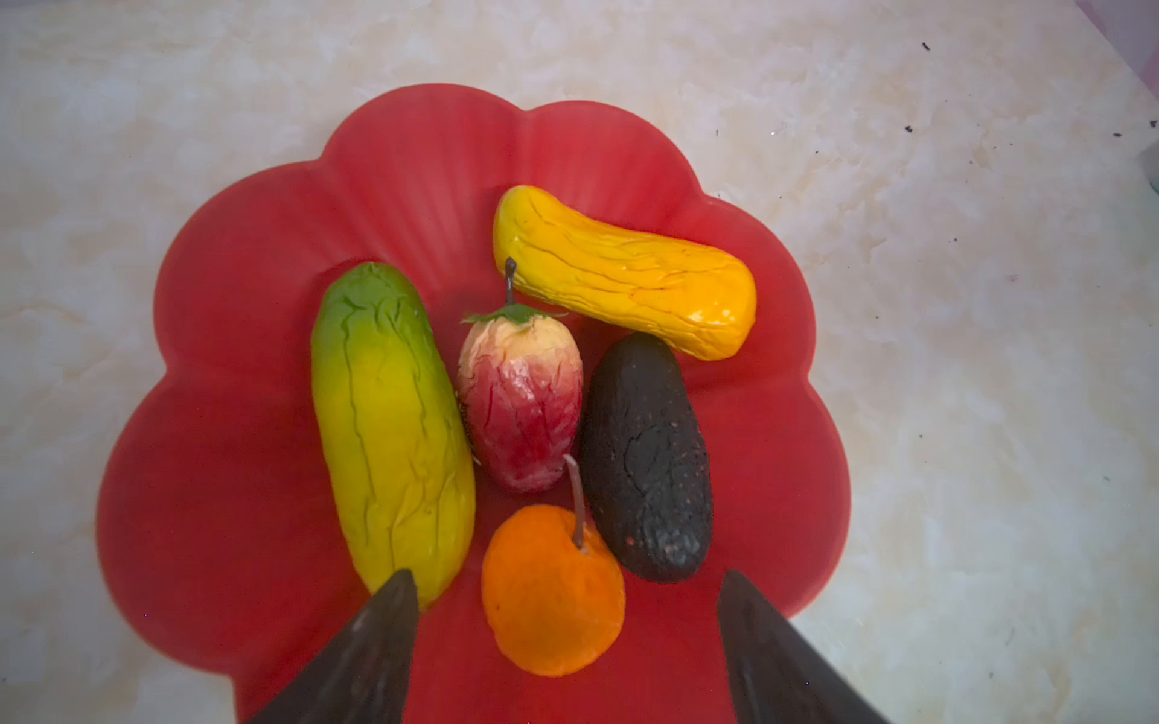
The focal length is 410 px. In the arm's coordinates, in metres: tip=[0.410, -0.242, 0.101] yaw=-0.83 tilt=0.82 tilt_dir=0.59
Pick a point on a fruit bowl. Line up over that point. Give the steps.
Fruit bowl: at (235, 584)
Spot straight below the gripper: (542, 572)
Gap right in the image ≈ -0.094 m
Gap up in the image ≈ -0.001 m
Image right, in the arm's axes = (cos(yaw), sin(yaw)) = (cos(-0.83), sin(-0.83)) = (0.675, -0.738)
Image up, in the arm's axes = (-sin(yaw), cos(yaw)) = (0.738, 0.675)
Move = gap right * image right + gap up * image up = -0.094 * (0.675, -0.738) + (-0.001) * (0.738, 0.675) = (-0.064, 0.069) m
Goal = tip + move = (0.410, -0.242) + (-0.064, 0.069) = (0.346, -0.173) m
Distance to move = sqrt((-0.064)^2 + 0.069^2) = 0.094 m
Lined up already (within 0.02 m)? 0.094 >= 0.02, so no
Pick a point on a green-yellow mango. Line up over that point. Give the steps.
Green-yellow mango: at (396, 450)
Spot straight below the gripper: (542, 572)
Gap right in the image ≈ -0.049 m
Gap up in the image ≈ 0.037 m
Image right, in the arm's axes = (cos(yaw), sin(yaw)) = (cos(-0.83), sin(-0.83)) = (0.675, -0.738)
Image up, in the arm's axes = (-sin(yaw), cos(yaw)) = (0.738, 0.675)
Move = gap right * image right + gap up * image up = -0.049 * (0.675, -0.738) + 0.037 * (0.738, 0.675) = (-0.006, 0.061) m
Goal = tip + move = (0.410, -0.242) + (-0.006, 0.061) = (0.404, -0.181) m
Distance to move = sqrt((-0.006)^2 + 0.061^2) = 0.061 m
Lined up already (within 0.02 m)? 0.061 >= 0.02, so no
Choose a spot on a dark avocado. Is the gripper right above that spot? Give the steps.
Dark avocado: at (641, 443)
Spot straight below the gripper: (542, 572)
Gap right in the image ≈ 0.035 m
Gap up in the image ≈ 0.040 m
Image right, in the arm's axes = (cos(yaw), sin(yaw)) = (cos(-0.83), sin(-0.83)) = (0.675, -0.738)
Image up, in the arm's axes = (-sin(yaw), cos(yaw)) = (0.738, 0.675)
Move = gap right * image right + gap up * image up = 0.035 * (0.675, -0.738) + 0.040 * (0.738, 0.675) = (0.053, 0.001) m
Goal = tip + move = (0.410, -0.242) + (0.053, 0.001) = (0.463, -0.241) m
Distance to move = sqrt(0.053^2 + 0.001^2) = 0.053 m
Lined up (within 0.02 m)? 0.053 >= 0.02, so no
